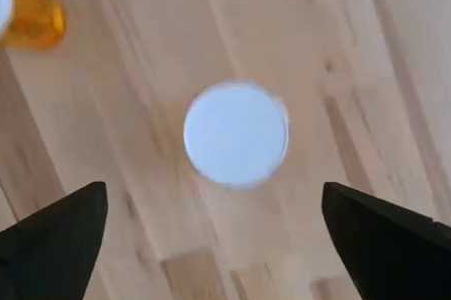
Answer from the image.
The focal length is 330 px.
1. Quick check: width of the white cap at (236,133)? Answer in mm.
44 mm
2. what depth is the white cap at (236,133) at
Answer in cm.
13.9 cm
